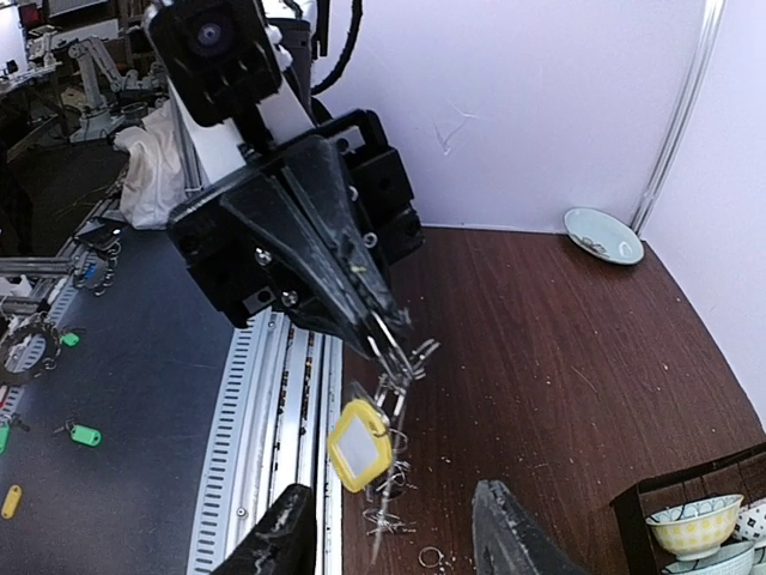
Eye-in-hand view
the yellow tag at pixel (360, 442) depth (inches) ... 4.6
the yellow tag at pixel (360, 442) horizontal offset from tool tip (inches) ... 0.4 left
